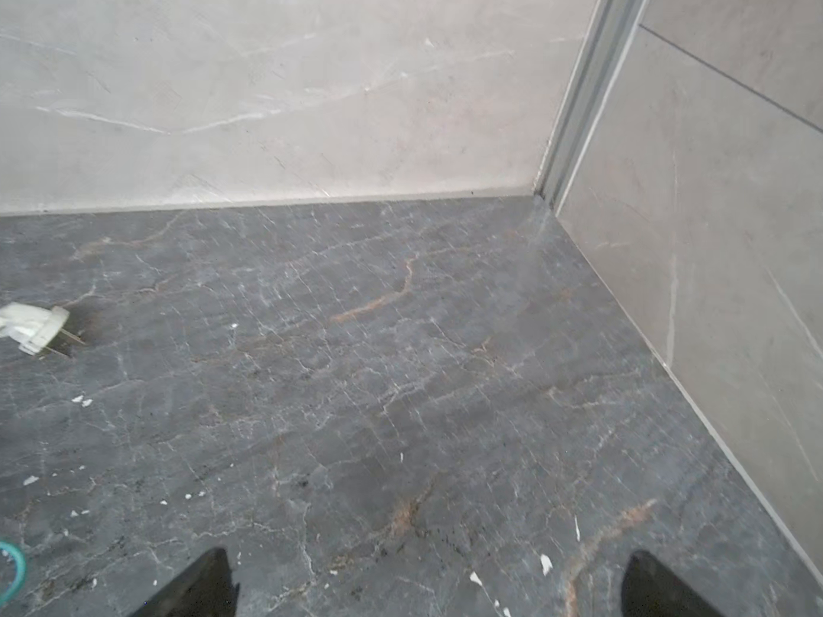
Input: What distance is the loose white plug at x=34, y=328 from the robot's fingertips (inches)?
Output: 12.7 in.
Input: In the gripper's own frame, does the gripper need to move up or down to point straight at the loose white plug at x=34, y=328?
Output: Down.
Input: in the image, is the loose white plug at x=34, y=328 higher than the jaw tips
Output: Yes.
